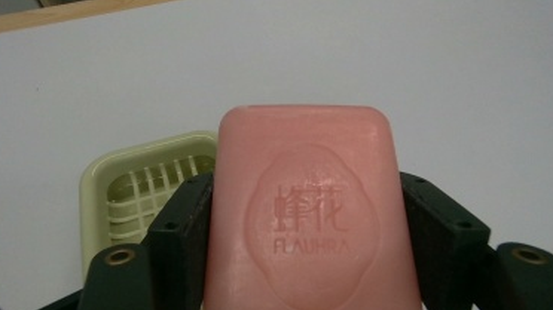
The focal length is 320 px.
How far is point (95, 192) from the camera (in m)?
0.169
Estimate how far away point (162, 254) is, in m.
0.064
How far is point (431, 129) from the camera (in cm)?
23.8
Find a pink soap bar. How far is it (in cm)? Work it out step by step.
Position in the image: (311, 284)
Opposite edges: (211, 229), (408, 229)
Apparent span = 408 - 211 = 197 px
Real span ≈ 4.4 cm
Distance from the camera = focal length × real span / apparent span = 320 × 4.4 / 197 = 7.1 cm
